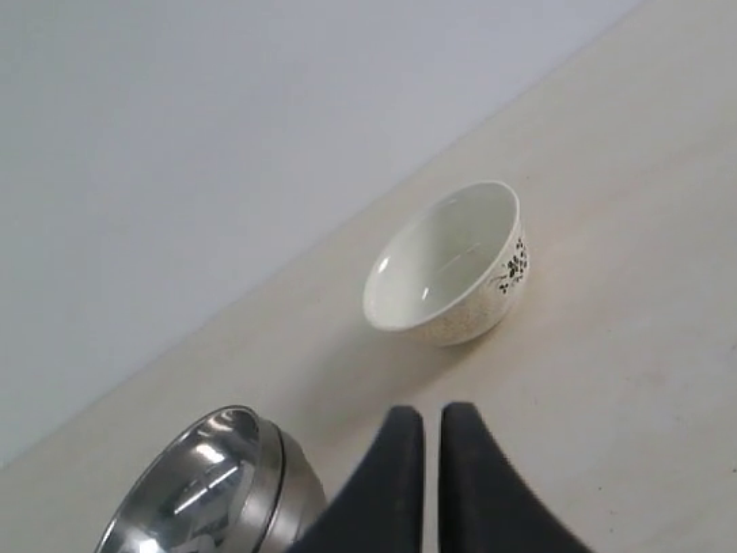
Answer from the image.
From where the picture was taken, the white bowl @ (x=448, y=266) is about 48.9 cm away.
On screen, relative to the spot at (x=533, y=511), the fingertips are higher.
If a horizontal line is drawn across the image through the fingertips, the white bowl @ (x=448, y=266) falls above it.
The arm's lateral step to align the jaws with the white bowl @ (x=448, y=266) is 1.6 cm to the right.
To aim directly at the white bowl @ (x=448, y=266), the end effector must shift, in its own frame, down.
